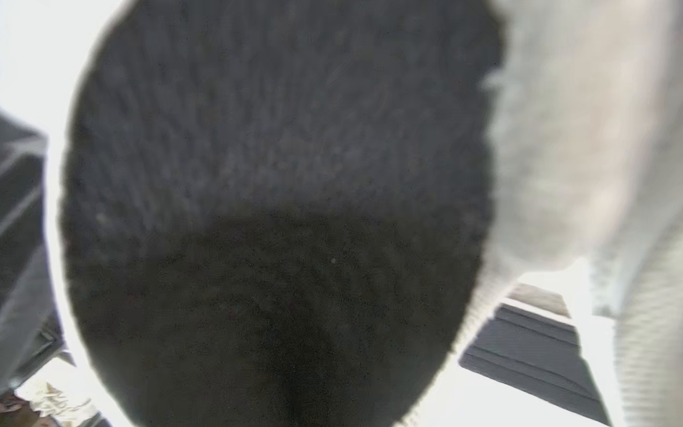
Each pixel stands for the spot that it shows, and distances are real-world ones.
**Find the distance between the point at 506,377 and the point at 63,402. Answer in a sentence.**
In the real scene, the point at 506,377 and the point at 63,402 are separated by 867 mm, point to point.

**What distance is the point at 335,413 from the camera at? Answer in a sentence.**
The camera is separated from the point at 335,413 by 71 mm.

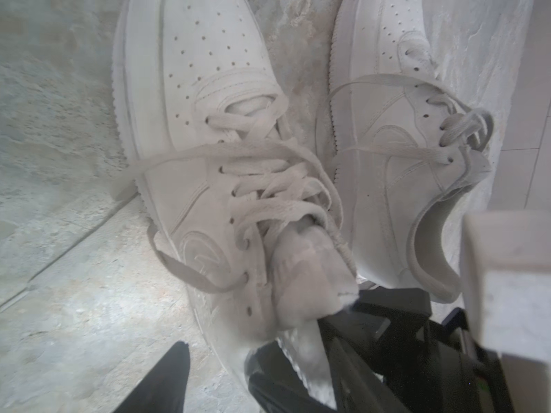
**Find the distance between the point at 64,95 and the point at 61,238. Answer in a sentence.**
In the real scene, the point at 64,95 and the point at 61,238 are separated by 81 mm, point to point.

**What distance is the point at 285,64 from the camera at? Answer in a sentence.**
The camera is separated from the point at 285,64 by 208 mm.

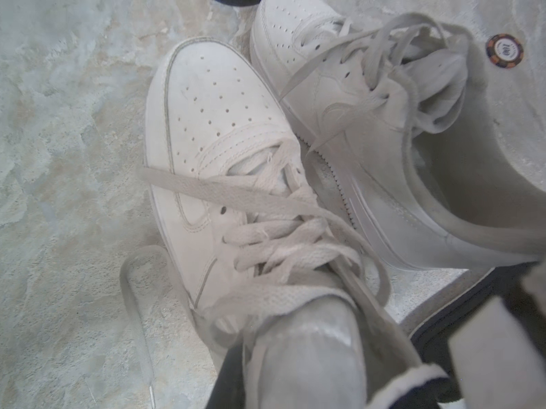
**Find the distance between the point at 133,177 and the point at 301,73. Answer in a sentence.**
In the real scene, the point at 133,177 and the point at 301,73 are separated by 176 mm, point to point.

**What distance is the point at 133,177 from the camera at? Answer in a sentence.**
The camera is separated from the point at 133,177 by 215 mm.

